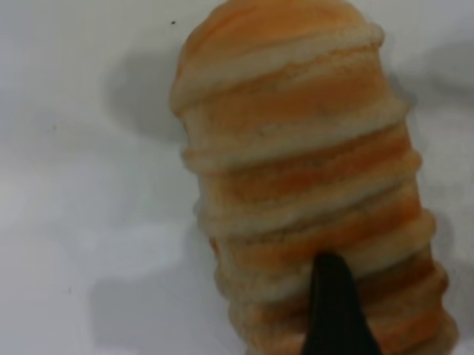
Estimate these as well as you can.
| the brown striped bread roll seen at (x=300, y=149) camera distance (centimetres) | 11.5 |
